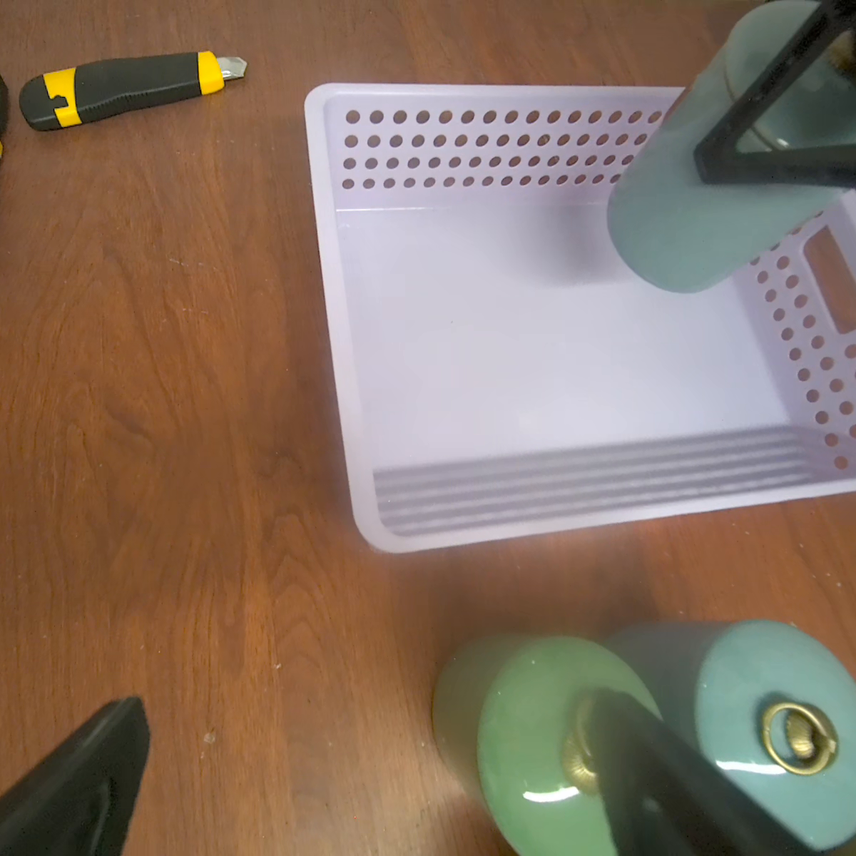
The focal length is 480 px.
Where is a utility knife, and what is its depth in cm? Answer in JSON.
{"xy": [126, 88], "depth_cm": 34.7}
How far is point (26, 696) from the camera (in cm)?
24.1
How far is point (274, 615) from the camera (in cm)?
26.7
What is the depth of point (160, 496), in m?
0.28
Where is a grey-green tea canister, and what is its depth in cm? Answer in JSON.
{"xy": [674, 222], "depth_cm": 23.0}
